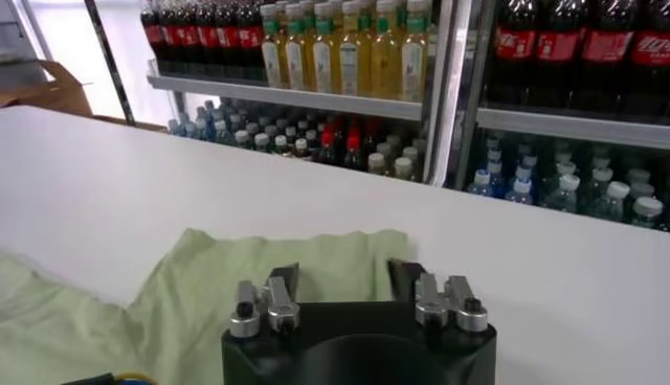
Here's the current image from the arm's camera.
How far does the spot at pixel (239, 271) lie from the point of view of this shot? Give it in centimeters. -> Around 23.7 cm
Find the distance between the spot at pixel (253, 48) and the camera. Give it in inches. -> Around 35.1 in
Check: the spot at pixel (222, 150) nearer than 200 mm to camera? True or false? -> False
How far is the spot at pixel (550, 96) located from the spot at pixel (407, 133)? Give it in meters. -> Around 0.390 m
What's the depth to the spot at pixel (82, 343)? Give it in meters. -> Around 0.194 m
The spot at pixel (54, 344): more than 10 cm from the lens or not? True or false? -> True
